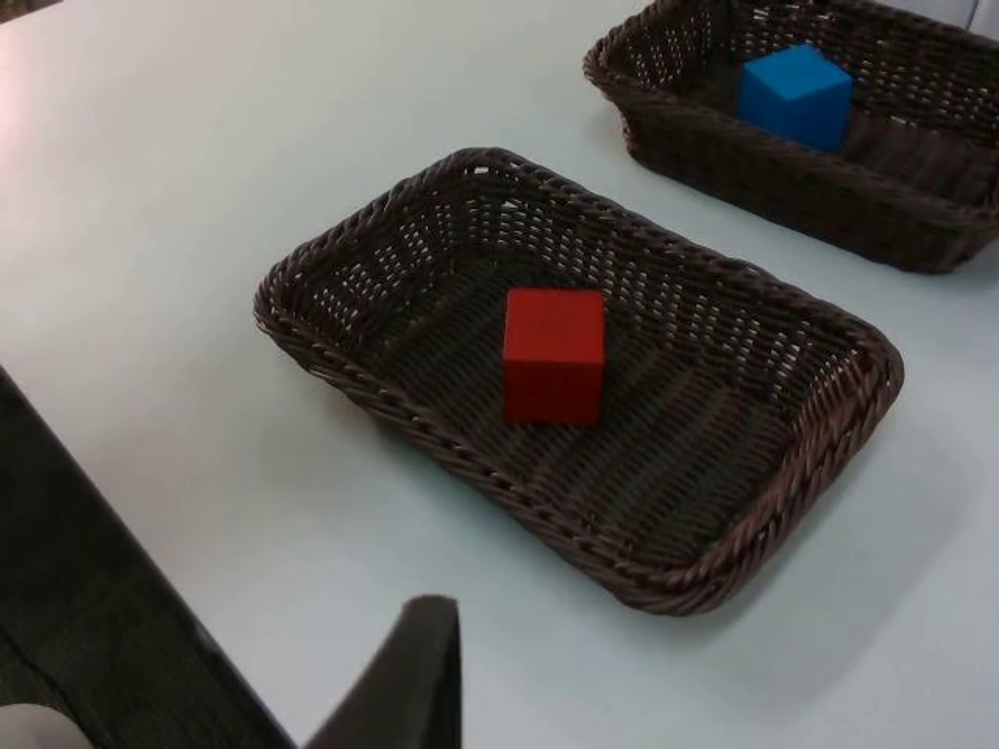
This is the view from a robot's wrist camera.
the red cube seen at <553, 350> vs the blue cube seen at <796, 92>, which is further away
I'd go with the blue cube.
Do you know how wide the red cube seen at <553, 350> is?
Looks like 49 mm.
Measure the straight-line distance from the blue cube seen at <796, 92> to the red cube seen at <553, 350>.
Roughly 263 mm.
